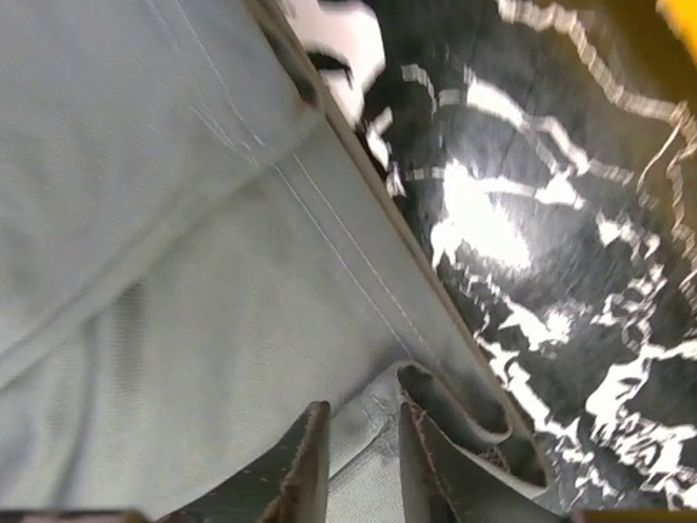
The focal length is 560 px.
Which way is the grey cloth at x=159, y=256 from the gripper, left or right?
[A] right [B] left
[B]
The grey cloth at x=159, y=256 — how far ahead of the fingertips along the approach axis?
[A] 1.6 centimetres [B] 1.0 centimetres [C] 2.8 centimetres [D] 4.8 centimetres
[D]
